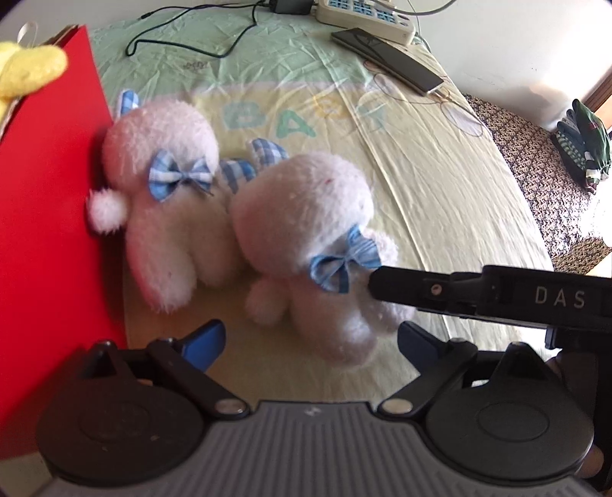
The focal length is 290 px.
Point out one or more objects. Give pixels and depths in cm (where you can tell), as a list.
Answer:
- power strip (363, 13): 33.0 cm
- red box (46, 213)
- phone (389, 61): 30.4 cm
- patterned seat (536, 183): 51.5 cm
- yellow plush (27, 70)

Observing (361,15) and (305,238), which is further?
(361,15)

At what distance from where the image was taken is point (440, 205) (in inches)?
9.11

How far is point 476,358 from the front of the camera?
8.0 cm

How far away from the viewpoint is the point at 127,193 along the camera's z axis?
0.410 ft

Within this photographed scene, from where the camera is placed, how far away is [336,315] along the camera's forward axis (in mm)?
136

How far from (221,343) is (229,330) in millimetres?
33

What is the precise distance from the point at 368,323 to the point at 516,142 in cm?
73.1

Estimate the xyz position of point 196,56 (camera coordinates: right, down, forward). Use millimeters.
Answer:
(-141, -233, 256)

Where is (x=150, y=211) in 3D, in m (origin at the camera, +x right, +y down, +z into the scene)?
(-0.083, -0.021, 0.126)

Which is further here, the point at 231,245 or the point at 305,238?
the point at 231,245

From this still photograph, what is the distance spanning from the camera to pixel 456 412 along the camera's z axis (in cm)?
5.4

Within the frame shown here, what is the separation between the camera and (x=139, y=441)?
42 millimetres

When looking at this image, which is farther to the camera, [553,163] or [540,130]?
[540,130]

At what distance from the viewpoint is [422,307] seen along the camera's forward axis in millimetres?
124

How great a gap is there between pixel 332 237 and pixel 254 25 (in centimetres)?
37.8

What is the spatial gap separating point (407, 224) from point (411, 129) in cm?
12.1

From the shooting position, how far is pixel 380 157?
0.239 meters
